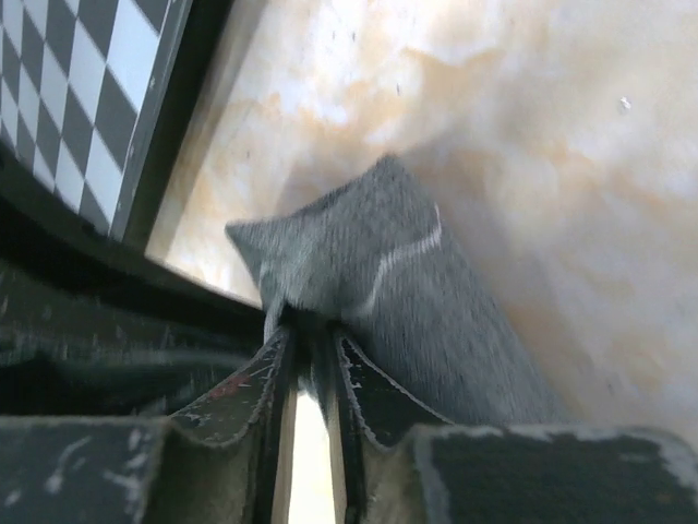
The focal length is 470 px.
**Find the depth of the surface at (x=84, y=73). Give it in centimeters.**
about 22.3 centimeters

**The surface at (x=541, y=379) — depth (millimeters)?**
about 119 millimeters

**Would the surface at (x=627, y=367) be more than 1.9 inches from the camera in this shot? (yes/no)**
yes

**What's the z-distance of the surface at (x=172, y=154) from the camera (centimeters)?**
about 21.4 centimeters

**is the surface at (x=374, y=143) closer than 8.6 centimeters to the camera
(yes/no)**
no

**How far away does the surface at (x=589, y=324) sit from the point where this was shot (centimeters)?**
about 11.3 centimeters

